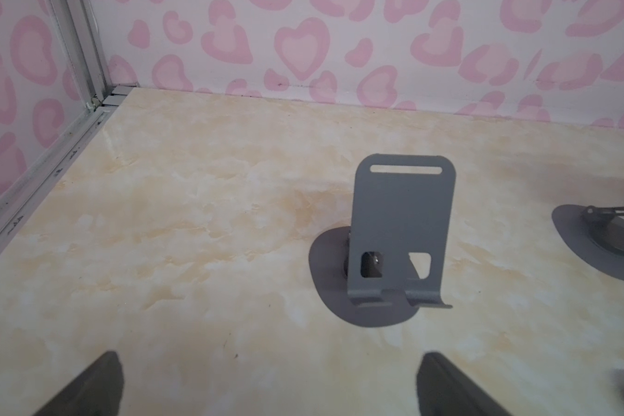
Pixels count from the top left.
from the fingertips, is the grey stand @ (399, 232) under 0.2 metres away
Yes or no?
yes
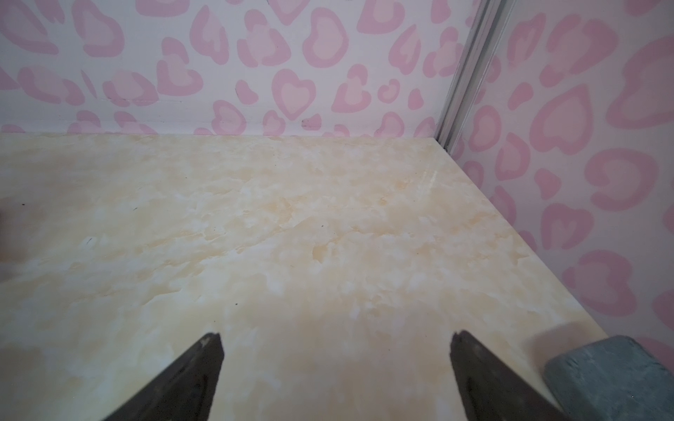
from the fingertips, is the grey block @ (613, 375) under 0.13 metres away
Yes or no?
no
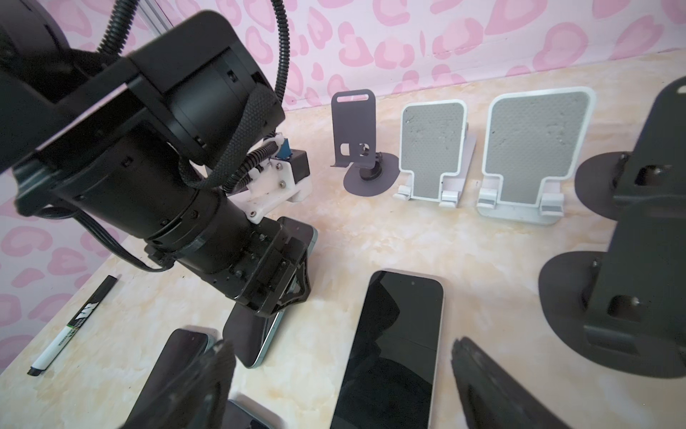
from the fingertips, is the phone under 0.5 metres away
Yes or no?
yes
